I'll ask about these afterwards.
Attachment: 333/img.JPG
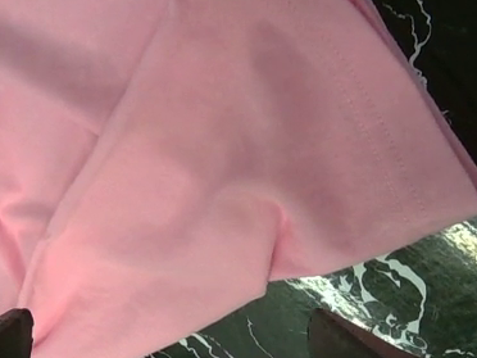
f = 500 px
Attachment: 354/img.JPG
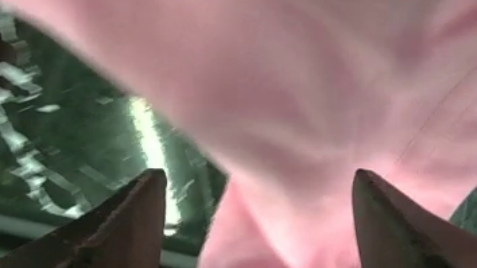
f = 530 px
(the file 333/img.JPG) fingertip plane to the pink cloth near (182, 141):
0.095 m
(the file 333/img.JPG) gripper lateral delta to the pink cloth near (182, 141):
0.006 m to the right
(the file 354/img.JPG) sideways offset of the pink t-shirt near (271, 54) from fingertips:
0.003 m to the right
